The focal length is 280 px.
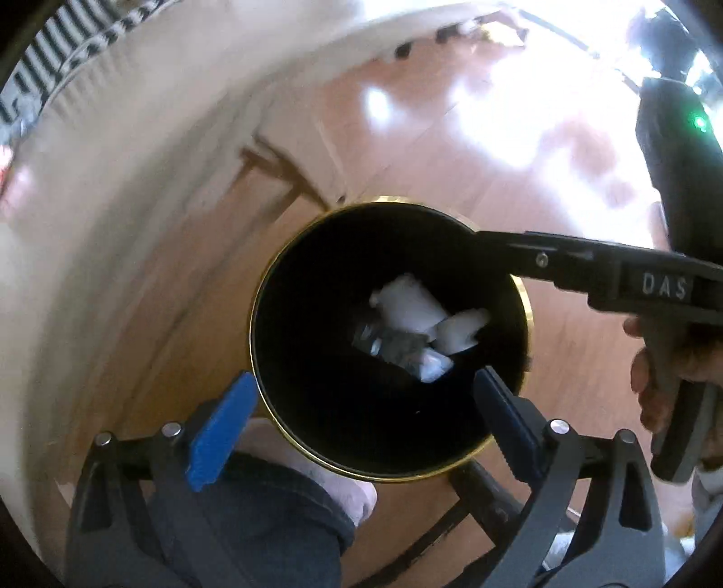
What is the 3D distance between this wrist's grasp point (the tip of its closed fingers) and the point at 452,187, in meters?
0.329

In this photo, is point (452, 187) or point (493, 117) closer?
point (452, 187)

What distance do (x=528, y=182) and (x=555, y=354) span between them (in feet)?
0.895

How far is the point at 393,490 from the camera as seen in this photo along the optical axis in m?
0.324

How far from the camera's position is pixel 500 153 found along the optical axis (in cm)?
38.7

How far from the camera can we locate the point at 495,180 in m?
0.372

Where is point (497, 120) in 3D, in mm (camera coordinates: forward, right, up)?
(412, 259, 332)

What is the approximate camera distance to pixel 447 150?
38.8cm

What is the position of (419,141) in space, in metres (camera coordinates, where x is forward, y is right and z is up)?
(0.393, 0.091, 0.243)

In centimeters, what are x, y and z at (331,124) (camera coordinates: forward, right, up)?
(40.2, -5.2, 28.1)

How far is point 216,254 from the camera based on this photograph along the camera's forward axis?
32.8cm

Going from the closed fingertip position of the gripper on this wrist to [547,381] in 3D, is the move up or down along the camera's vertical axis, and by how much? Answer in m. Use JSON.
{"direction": "down", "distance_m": 0.086}

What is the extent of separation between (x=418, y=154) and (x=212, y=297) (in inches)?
14.31

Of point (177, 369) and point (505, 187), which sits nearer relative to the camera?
point (177, 369)

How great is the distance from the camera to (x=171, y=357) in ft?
1.026

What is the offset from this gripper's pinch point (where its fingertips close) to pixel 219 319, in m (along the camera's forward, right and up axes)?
(0.200, -0.188, 0.001)

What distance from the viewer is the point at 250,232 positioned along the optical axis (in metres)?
0.339

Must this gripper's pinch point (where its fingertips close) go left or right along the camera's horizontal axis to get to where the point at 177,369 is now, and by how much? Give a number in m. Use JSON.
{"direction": "left", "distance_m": 0.256}

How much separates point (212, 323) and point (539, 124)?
0.698 metres

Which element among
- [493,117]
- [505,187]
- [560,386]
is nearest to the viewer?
[560,386]

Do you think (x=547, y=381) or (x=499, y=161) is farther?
(x=499, y=161)

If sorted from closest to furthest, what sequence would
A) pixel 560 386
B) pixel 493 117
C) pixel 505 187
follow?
pixel 560 386 < pixel 505 187 < pixel 493 117

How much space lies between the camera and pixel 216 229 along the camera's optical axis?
32.6 centimetres

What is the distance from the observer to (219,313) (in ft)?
1.087

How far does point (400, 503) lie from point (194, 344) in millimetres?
366

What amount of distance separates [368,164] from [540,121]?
1.354ft

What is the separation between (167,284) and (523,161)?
1.930 feet
